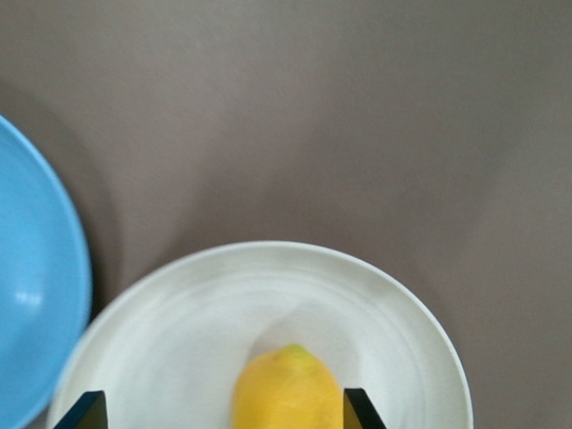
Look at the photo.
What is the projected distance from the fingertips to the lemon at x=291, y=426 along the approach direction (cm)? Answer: Around 2.2 cm
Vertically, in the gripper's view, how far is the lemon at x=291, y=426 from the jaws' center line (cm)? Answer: 2.6 cm down
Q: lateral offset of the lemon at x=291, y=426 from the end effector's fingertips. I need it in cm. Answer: 2.9 cm right
